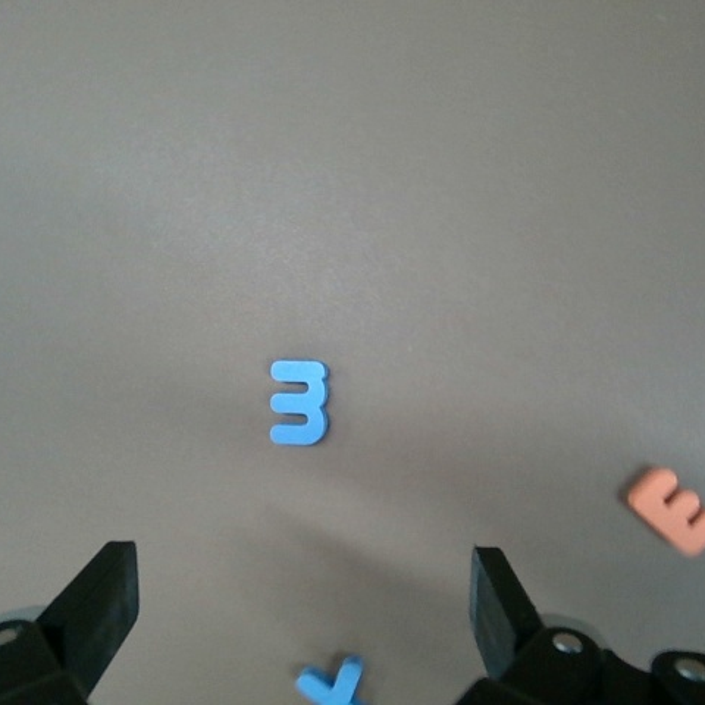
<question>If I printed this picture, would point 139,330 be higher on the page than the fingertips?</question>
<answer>Yes.</answer>
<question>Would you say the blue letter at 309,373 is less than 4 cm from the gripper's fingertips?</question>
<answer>No.</answer>
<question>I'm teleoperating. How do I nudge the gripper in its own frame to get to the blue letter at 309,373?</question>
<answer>Left by 0.4 cm, then up by 4.8 cm, then forward by 8.8 cm.</answer>
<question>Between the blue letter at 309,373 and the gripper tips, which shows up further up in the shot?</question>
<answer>The blue letter at 309,373.</answer>
